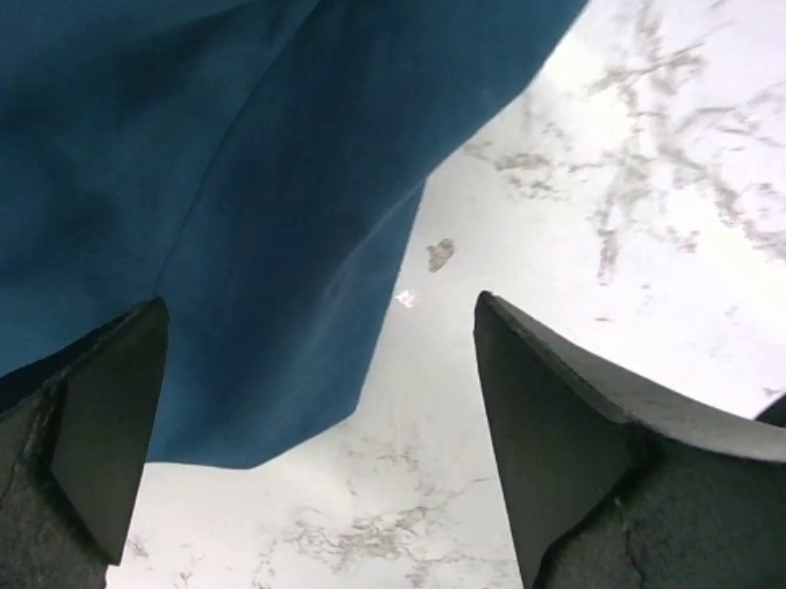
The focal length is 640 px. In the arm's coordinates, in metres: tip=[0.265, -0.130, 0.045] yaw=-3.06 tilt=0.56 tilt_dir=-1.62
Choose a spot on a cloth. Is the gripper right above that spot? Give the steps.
Cloth: at (110, 76)
Going straight down, the gripper lands at: (312, 277)
Gap right in the picture ≈ -0.048 m
Gap up in the picture ≈ 0.053 m
Picture right, in the arm's axes = (cos(yaw), sin(yaw)) = (cos(-3.06), sin(-3.06)) = (-0.997, -0.082)
Picture up, in the arm's axes = (-sin(yaw), cos(yaw)) = (0.082, -0.997)
Move = gap right × picture right + gap up × picture up = -0.048 × (-0.997, -0.082) + 0.053 × (0.082, -0.997) = (0.052, -0.049) m
Target = tip + move = (0.265, -0.130) + (0.052, -0.049) = (0.317, -0.179) m
Distance to move = √(0.052² + (-0.049)²) = 0.071 m
Lined up (within 0.02 m)? 0.071 ≥ 0.02, so no
